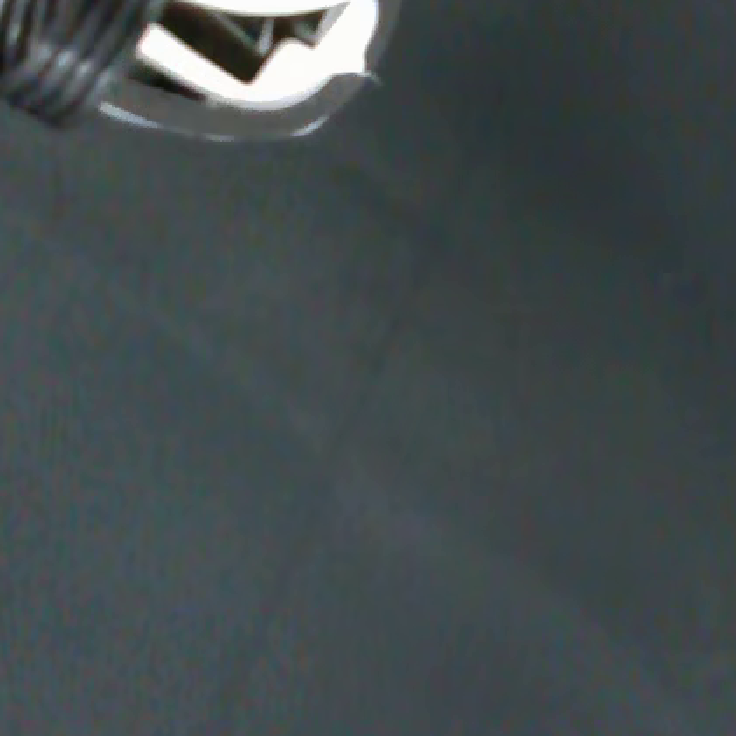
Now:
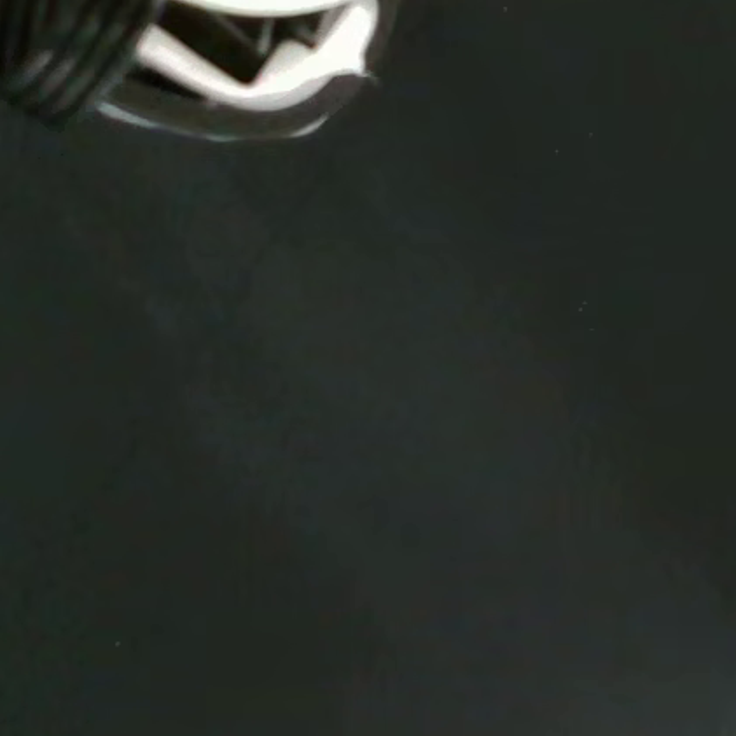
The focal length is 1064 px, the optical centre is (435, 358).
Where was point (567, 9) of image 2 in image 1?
[651, 43]
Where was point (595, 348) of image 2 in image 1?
out of view
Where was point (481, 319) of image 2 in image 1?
[629, 362]
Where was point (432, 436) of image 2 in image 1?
[603, 490]
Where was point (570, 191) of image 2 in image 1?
[697, 217]
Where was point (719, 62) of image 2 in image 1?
out of view
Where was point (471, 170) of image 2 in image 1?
[584, 218]
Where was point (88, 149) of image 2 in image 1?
[202, 276]
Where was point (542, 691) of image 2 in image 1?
out of view
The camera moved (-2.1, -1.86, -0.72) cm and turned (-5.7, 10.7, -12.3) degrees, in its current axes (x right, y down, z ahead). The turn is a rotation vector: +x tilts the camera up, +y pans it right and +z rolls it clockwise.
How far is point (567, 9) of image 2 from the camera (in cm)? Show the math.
Match in image 1: (651, 43)
Lens distortion: small
Without the rotation = (651, 43) rotated by (5.7, -10.7, 12.3) degrees = (528, -32)
Shift in y = -32 - 9 = -41 px
Pixels from centre = -32 - 358 = -390 px
Depth = (focal length * move down - pixels from centre * move ahead) / shift = (1064 * (-1.86) - (-390) * (-0.72)) / (-41) = (-1979.04 - 280.8) / (-41) = -2259.84 / (-41) = 55.1 cm
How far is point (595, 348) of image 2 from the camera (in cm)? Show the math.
Match in image 1: out of view, so can't triangulate
Estimated depth: about 56.7 cm
